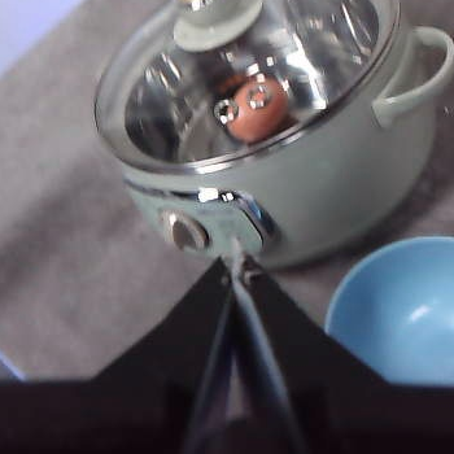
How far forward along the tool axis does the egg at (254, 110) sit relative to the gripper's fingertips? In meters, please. 0.330 m
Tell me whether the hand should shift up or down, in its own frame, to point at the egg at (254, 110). down
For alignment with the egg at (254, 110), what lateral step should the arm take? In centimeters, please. right: 1.6 cm
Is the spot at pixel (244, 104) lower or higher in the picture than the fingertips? higher
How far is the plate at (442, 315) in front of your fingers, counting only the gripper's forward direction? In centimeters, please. 18.6 cm
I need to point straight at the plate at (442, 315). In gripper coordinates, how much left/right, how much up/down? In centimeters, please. right: 12.8 cm; down: 15.0 cm
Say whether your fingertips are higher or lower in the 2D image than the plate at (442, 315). higher
